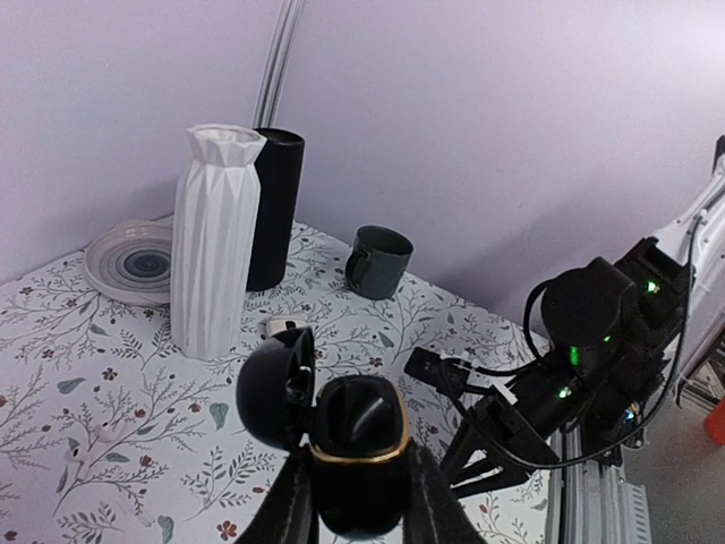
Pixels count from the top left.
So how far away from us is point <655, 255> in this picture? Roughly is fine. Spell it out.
Two hundred seventy-three millimetres
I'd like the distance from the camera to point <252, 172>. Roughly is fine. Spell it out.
Three hundred twenty-six millimetres
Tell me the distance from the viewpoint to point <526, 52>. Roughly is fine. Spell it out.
Five hundred thirty-one millimetres
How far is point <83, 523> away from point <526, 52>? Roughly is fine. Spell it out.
Eight hundred nine millimetres
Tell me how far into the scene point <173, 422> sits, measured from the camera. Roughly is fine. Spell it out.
Three hundred seventeen millimetres
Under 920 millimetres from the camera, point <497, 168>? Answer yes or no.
Yes
